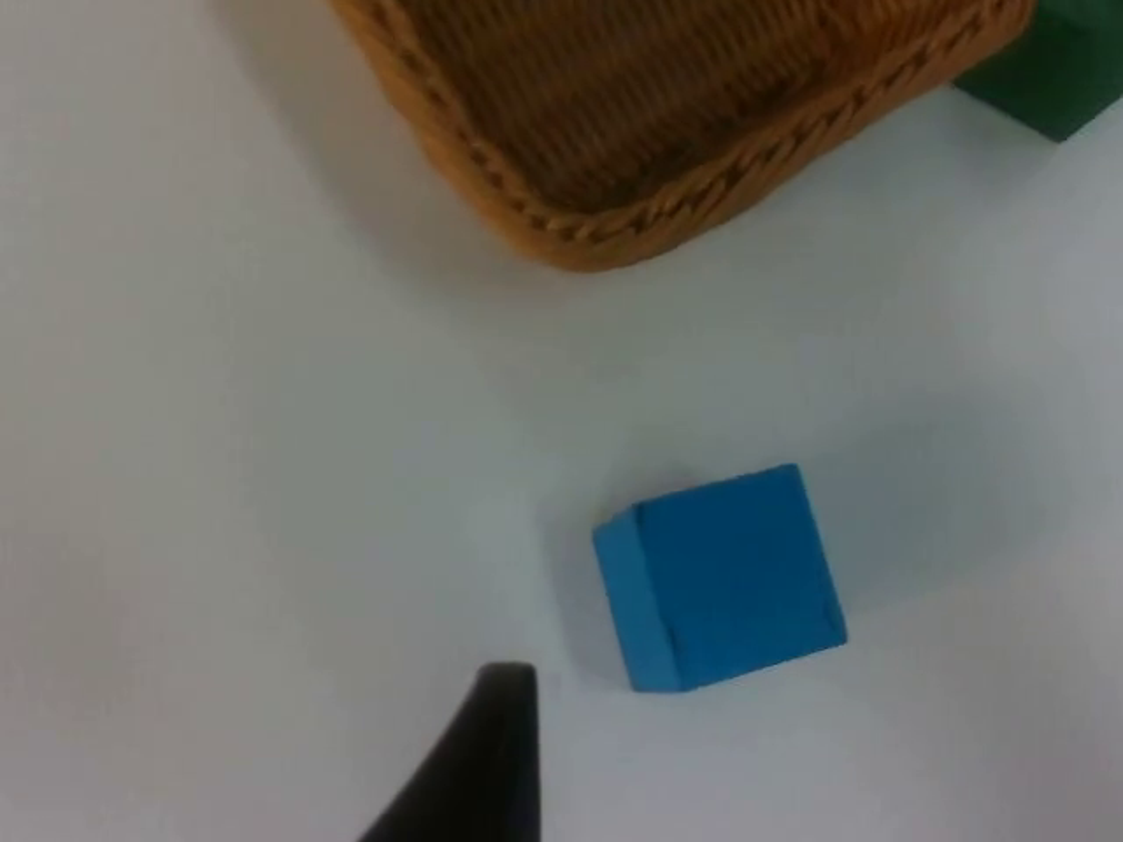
To fit around the blue cube @ column 715, row 570, the fingers should spread 63 millimetres.
The distance separating the green cube @ column 1058, row 78 and the basket @ column 606, row 130 is roughly 155 millimetres.
Of the green cube @ column 1058, row 78 and the blue cube @ column 715, row 570, the one in front from the camera's view is the blue cube.
